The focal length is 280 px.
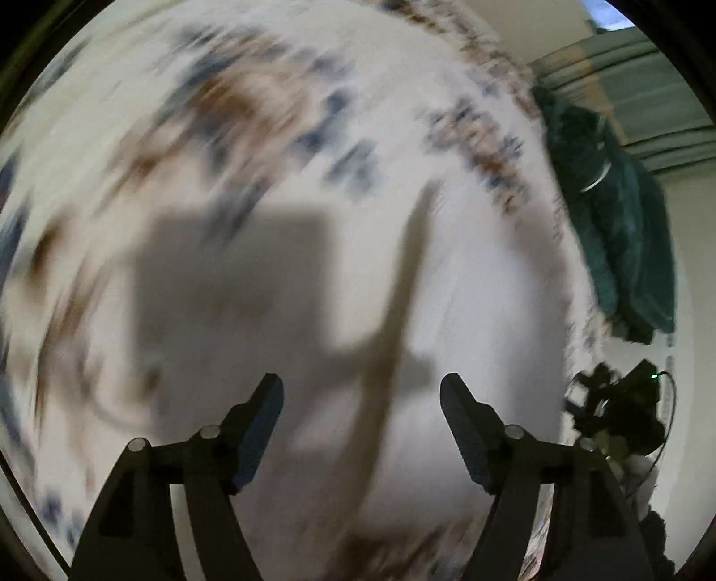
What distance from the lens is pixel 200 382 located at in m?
0.14

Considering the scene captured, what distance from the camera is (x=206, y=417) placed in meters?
0.13

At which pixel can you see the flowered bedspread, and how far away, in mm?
(233, 103), 155 mm

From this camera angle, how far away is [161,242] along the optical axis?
129 millimetres

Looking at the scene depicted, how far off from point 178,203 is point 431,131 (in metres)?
0.28

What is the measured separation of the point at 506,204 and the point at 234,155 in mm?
357

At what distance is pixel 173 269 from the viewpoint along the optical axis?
0.13m

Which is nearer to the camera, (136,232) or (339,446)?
(136,232)

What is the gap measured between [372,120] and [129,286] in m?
0.25

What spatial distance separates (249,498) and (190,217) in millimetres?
188

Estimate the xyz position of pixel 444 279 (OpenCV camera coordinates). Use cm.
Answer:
(7.8, -1.9, 24.2)

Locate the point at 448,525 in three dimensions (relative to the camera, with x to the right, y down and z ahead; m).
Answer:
(0.100, 0.255, 0.216)

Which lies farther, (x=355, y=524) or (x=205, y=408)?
(x=355, y=524)

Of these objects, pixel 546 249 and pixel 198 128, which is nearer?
pixel 198 128

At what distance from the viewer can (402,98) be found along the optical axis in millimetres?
251

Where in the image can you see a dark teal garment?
[622,233]

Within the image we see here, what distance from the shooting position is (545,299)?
0.37 meters

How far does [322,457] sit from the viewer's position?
0.553 ft

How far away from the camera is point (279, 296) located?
16.8 cm
